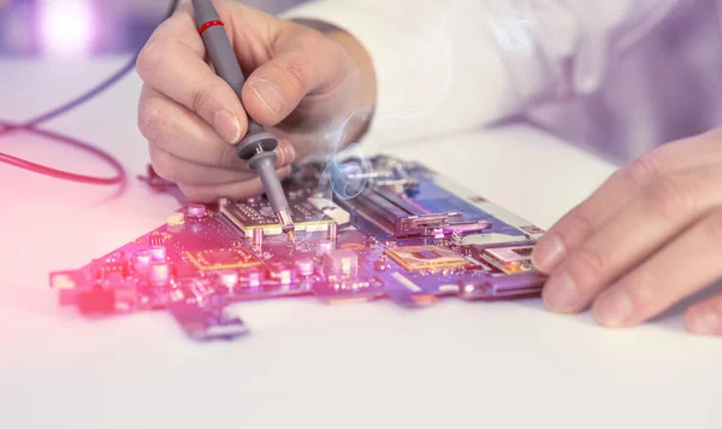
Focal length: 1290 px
[request] I'd like the distance from the camera to the microchip at (270,219). Measure in cm. No need to be exact. Leave out the unit.
[reply] 55
[request] What's the end-to-end length of the microchip at (270,219), in cm? No need to be exact. Leave out the unit.
[reply] 5
